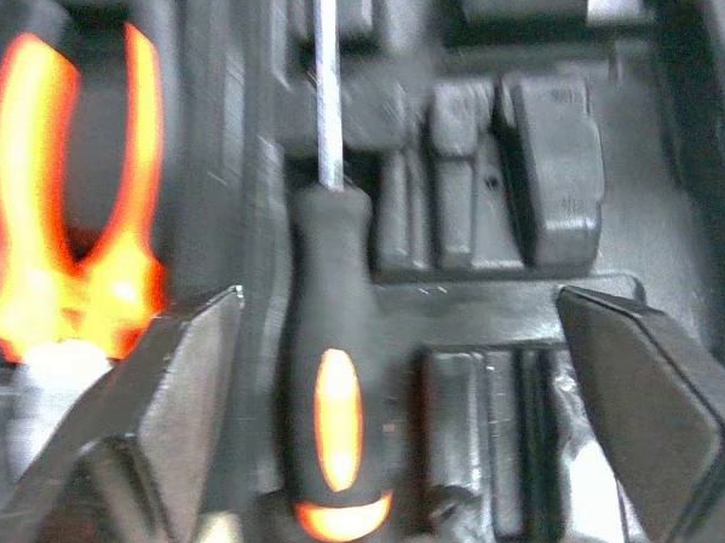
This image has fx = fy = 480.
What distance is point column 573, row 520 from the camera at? Somewhere near 11.3 centimeters.
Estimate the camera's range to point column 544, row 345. 12.7 centimeters or so.
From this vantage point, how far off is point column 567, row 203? Close to 13.1 centimeters.
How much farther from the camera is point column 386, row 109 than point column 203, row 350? By about 5.7 centimeters.
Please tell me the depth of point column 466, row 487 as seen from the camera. About 11.8 centimeters.
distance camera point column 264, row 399 I'd say 12.2 centimeters.
